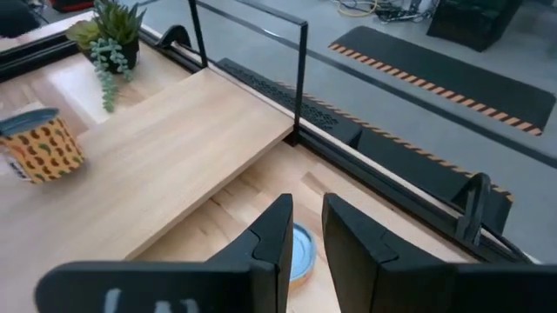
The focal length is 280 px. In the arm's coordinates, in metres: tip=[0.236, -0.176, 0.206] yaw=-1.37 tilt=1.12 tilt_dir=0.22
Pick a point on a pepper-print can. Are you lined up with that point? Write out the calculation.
Pepper-print can: at (39, 148)
Going straight down, the gripper lands: below the image
Error right in the image ≈ -0.259 m
Error up in the image ≈ 0.136 m
Image right, in the arm's axes = (cos(yaw), sin(yaw)) = (cos(-1.37), sin(-1.37)) = (0.199, -0.980)
Image up, in the arm's axes = (-sin(yaw), cos(yaw)) = (0.980, 0.199)
Move = error right × image right + error up × image up = -0.259 × (0.199, -0.980) + 0.136 × (0.980, 0.199) = (0.082, 0.281) m
New position = tip + move = (0.236, -0.176) + (0.082, 0.281) = (0.318, 0.105) m
Distance to move = √(0.082² + 0.281²) = 0.293 m
Lined up (within 0.02 m)? 0.293 ≥ 0.02, so no
